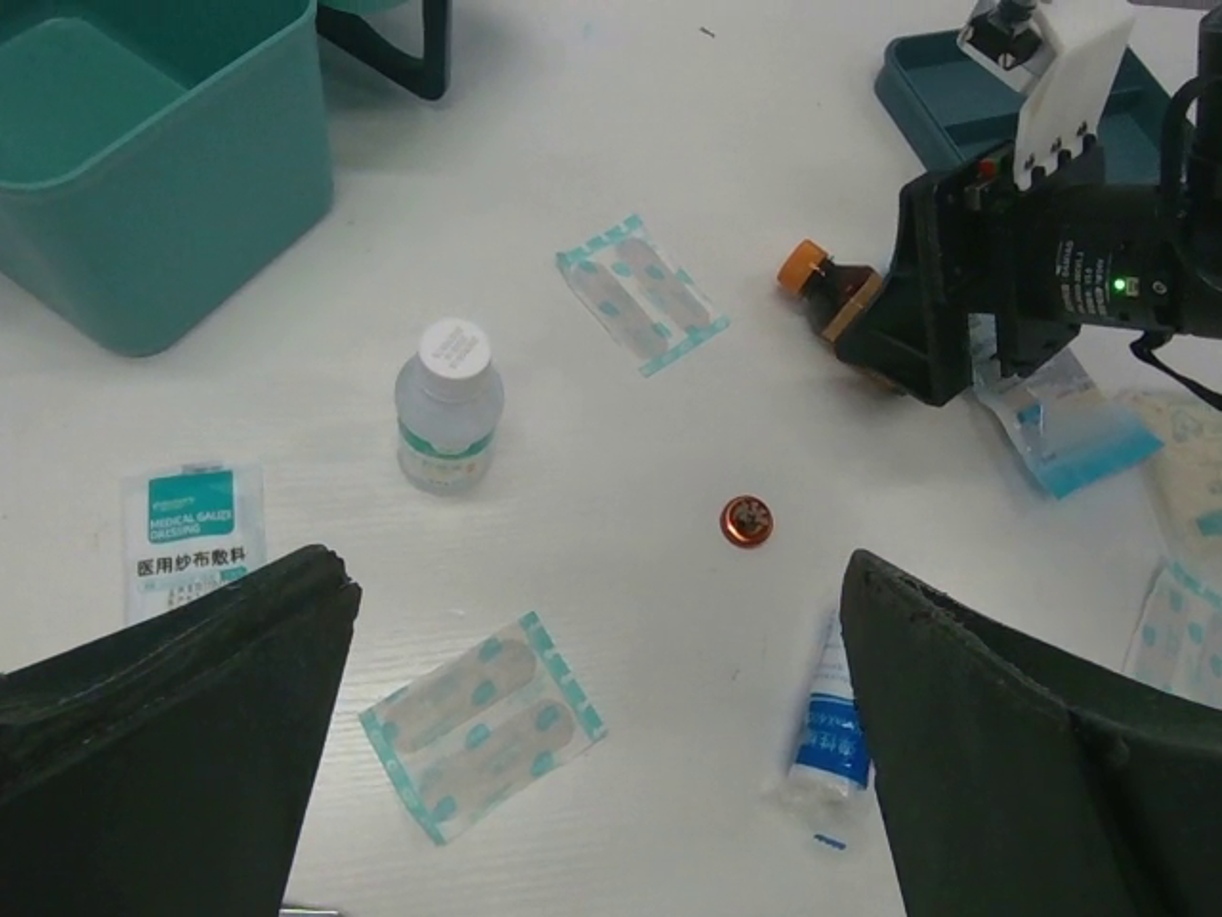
[request] Tell me how far into the scene the green label seen at (x=188, y=501) sits, measured from the camera.
[reply] 0.371 m.
[request] Is the green label seen at (x=188, y=501) more than 0.084 m wide, edge to edge?
[reply] No.
